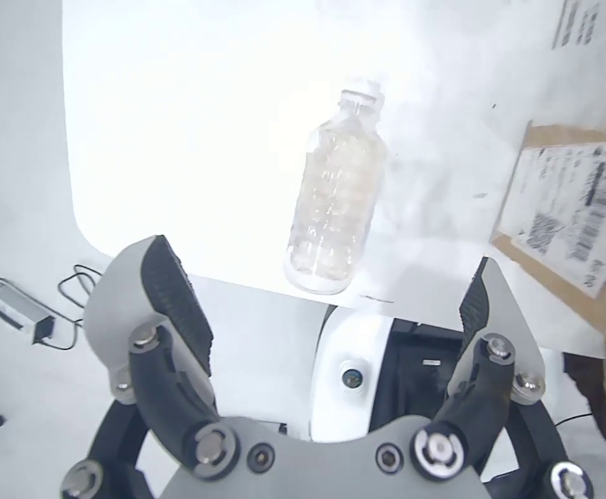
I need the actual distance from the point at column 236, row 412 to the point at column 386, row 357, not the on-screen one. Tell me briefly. Roughly 847 mm.
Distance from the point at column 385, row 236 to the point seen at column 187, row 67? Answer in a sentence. My estimate is 250 mm.
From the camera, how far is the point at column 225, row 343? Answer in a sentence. It's about 1154 mm away.
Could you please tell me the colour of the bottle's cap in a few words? It is white.
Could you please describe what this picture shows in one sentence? A two-fingered gripper is seen from above a white surface, with a clear bottle lying on it and a brown package with a white label off to the right.
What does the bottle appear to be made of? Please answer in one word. Plastic
